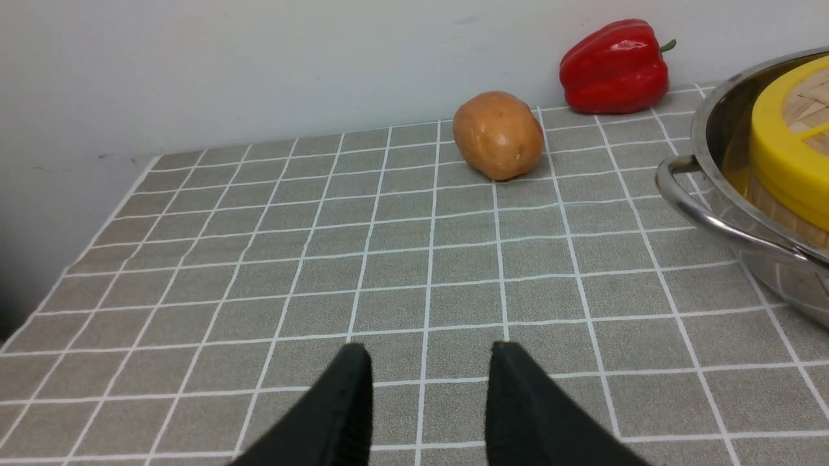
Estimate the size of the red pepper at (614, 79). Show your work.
Real size ≈ 7.6 cm
Opposite edges: (601, 28), (624, 113)
Size in the image = √((624 − 601)² + (113 − 28)²) = 88 px
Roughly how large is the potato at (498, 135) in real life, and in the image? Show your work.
Real size ≈ 7.4 cm
Opposite edges: (478, 95), (518, 175)
Size in the image = √((518 − 478)² + (175 − 95)²) = 89 px
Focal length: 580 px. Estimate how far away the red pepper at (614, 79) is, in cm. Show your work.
Depth = focal length × real size ÷ size in the image = 580 × 7.6 ÷ 88 = 50.1 cm
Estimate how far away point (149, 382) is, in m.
0.347
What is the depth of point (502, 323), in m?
0.340
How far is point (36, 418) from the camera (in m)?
0.338
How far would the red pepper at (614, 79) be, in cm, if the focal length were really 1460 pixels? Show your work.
Depth = focal length × real size ÷ size in the image = 1460 × 7.6 ÷ 88 = 126.1 cm
